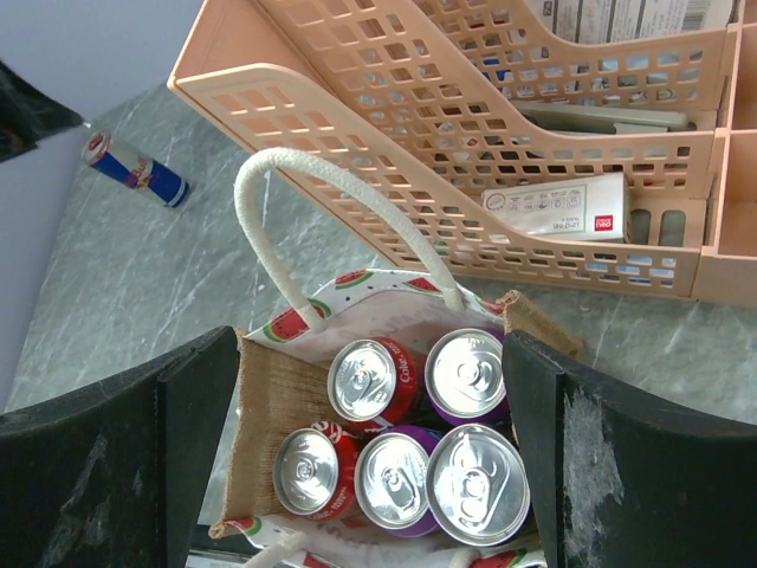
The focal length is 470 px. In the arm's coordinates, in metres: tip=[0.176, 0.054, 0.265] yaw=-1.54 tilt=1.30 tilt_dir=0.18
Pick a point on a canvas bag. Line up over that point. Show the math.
Canvas bag: at (275, 391)
Going straight down, the gripper lands at: (540, 411)
Offset right in the picture ≈ -0.164 m
Offset up in the picture ≈ 0.011 m
Picture right, in the arm's axes = (cos(yaw), sin(yaw)) = (cos(-1.54), sin(-1.54)) = (0.031, -1.000)
Picture up, in the arm's axes = (-sin(yaw), cos(yaw)) = (1.000, 0.031)
Move = offset right * picture right + offset up * picture up = -0.164 * (0.031, -1.000) + 0.011 * (1.000, 0.031) = (0.006, 0.164) m
New position = tip + move = (0.176, 0.054) + (0.006, 0.164) = (0.182, 0.218) m
Distance to move = sqrt(0.006^2 + 0.164^2) = 0.164 m
Already lined up (within 0.02 m)? 0.164 >= 0.02, so no
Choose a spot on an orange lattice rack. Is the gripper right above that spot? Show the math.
Orange lattice rack: at (473, 107)
Going straight down, the gripper lands at: (540, 411)
Offset right in the picture ≈ 0.000 m
Offset up in the picture ≈ 0.203 m
Picture right, in the arm's axes = (cos(yaw), sin(yaw)) = (cos(-1.54), sin(-1.54)) = (0.031, -1.000)
Picture up, in the arm's axes = (-sin(yaw), cos(yaw)) = (1.000, 0.031)
Move = offset right * picture right + offset up * picture up = 0.000 * (0.031, -1.000) + 0.203 * (1.000, 0.031) = (0.203, 0.006) m
New position = tip + move = (0.176, 0.054) + (0.203, 0.006) = (0.379, 0.060) m
Distance to move = sqrt(0.203^2 + 0.006^2) = 0.203 m
Lined up (within 0.02 m)? 0.203 >= 0.02, so no
